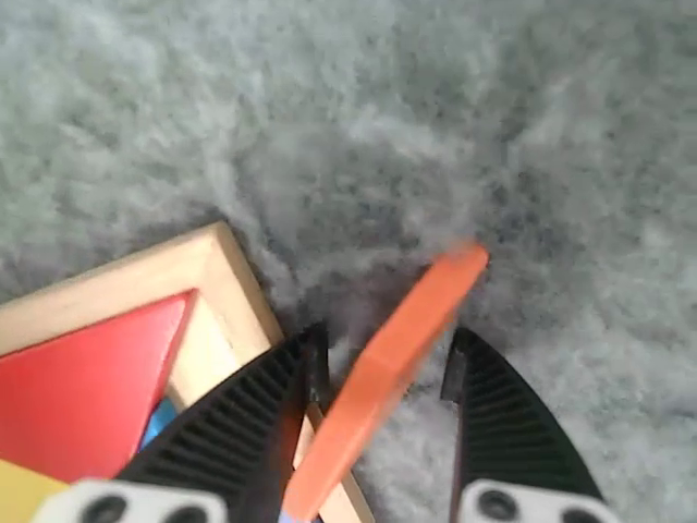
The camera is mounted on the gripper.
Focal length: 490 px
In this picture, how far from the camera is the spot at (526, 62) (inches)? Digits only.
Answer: 3.8
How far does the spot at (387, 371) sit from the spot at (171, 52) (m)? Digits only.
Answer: 0.077
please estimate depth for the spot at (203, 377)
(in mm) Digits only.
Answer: 125
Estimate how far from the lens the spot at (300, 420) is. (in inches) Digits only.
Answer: 4.3
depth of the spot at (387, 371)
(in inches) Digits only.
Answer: 3.6
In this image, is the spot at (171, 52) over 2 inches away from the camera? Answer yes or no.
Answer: yes
